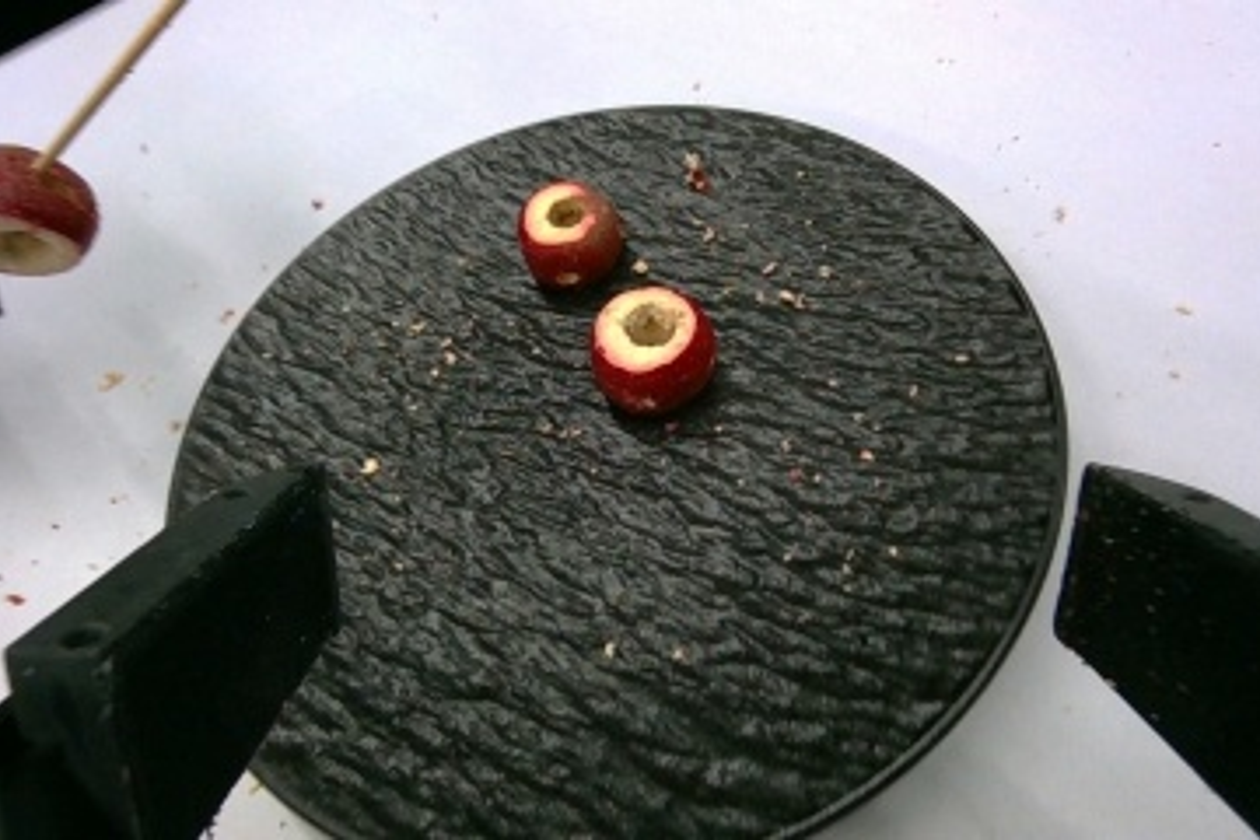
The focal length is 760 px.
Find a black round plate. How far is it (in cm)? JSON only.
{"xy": [684, 610], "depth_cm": 16.0}
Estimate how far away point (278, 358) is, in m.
0.211
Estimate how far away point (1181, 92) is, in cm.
22.8
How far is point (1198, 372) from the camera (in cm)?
17.9
